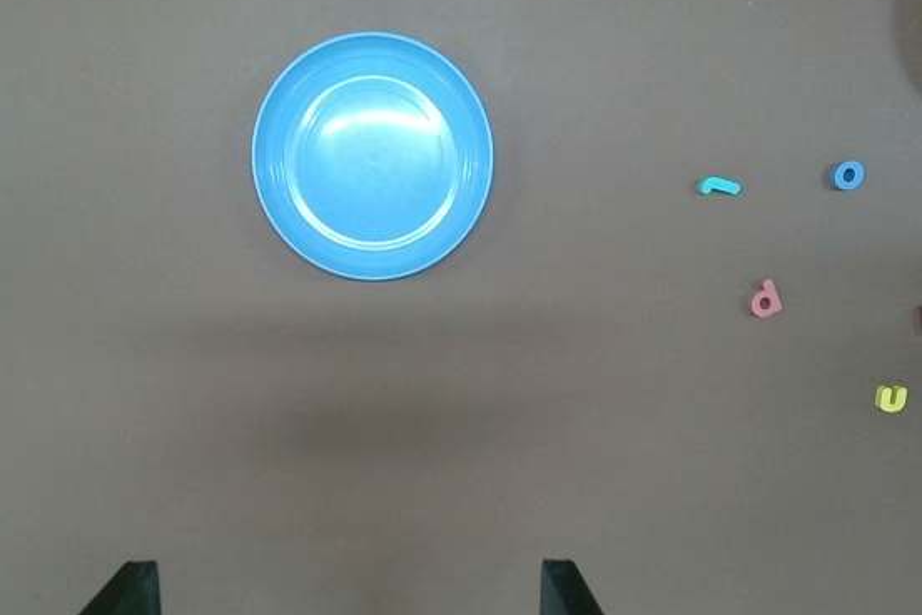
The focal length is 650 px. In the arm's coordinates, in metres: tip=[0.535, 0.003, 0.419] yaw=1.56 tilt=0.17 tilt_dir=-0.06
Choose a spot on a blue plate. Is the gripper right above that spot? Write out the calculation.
Blue plate: pixel (374, 156)
Going straight down, the gripper lands at: (383, 280)
Offset right in the picture ≈ -0.005 m
Offset up in the picture ≈ 0.106 m
Picture right, in the arm's axes = (cos(yaw), sin(yaw)) = (cos(1.56), sin(1.56)) = (0.011, 1.000)
Picture up, in the arm's axes = (-sin(yaw), cos(yaw)) = (-1.000, 0.011)
Move = offset right * picture right + offset up * picture up = -0.005 * (0.011, 1.000) + 0.106 * (-1.000, 0.011) = (-0.106, -0.004) m
New position = tip + move = (0.535, 0.003) + (-0.106, -0.004) = (0.429, -0.001) m
Length of the move = sqrt((-0.106)^2 + (-0.004)^2) = 0.106 m
Lined up (within 0.02 m)? 0.106 >= 0.02, so no
